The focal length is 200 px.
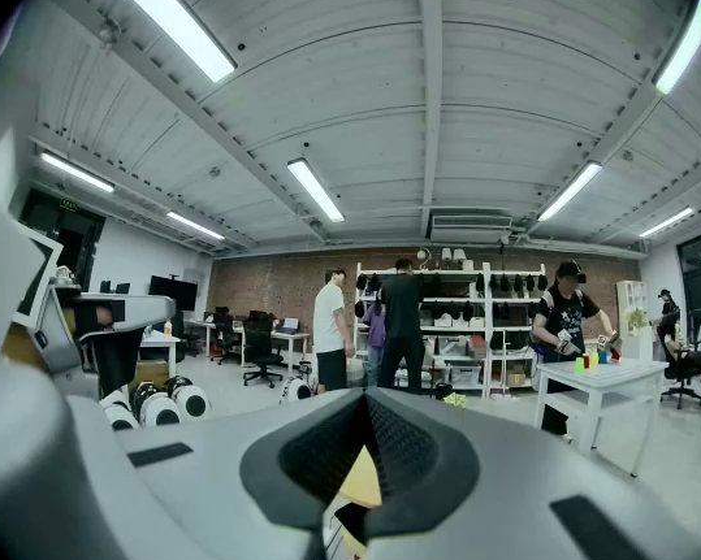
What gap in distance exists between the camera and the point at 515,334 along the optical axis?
2220 mm

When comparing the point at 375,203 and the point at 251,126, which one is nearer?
the point at 251,126

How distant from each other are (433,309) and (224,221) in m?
4.329

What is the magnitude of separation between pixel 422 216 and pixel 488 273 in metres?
1.339

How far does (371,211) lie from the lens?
2898 mm

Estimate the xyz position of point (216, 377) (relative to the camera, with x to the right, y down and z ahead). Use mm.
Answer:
(-2230, 1562, 2696)

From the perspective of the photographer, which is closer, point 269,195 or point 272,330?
point 269,195

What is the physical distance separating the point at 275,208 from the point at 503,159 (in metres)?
3.461

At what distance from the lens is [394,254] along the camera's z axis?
12.148 feet

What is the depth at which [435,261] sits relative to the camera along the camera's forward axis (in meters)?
3.040

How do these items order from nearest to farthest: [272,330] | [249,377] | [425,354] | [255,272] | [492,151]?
[492,151], [425,354], [249,377], [272,330], [255,272]

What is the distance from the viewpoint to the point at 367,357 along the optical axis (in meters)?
2.885

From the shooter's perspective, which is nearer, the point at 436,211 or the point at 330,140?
the point at 330,140

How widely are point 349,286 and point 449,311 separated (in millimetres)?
1929

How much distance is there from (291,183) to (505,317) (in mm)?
3587

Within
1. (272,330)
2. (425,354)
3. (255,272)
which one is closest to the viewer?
(425,354)

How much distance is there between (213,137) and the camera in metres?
1.580

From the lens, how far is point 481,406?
1891 millimetres

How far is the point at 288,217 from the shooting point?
3410 mm

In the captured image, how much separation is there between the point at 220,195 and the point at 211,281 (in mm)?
3344

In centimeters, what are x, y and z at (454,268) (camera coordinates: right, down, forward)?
(165.6, -20.1, 288.9)

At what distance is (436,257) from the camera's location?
3058mm

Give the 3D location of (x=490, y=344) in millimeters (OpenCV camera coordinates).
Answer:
(1969, 903, 2284)
